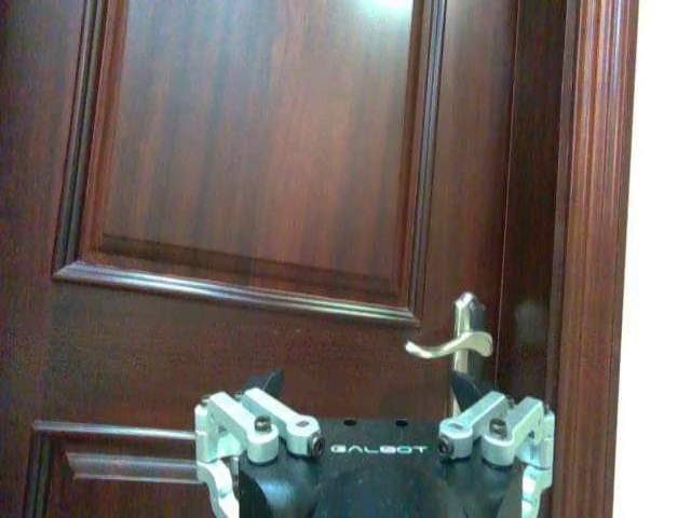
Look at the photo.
<question>Range to pixel (613, 85)? Don't use digits.</question>
<answer>thirty-nine centimetres</answer>
<question>What's the distance to pixel (414, 97) from the camera position? Don't use digits.</question>
<answer>forty-seven centimetres</answer>
<question>What distance is pixel (66, 485) from the camera at? Don't use digits.</question>
<answer>thirty-seven centimetres</answer>
<question>Give me the range from the camera to pixel (77, 411). Don't use digits.</question>
<answer>thirty-eight centimetres</answer>
<question>depth of pixel (203, 81)
Don't use digits.</question>
<answer>forty-two centimetres</answer>
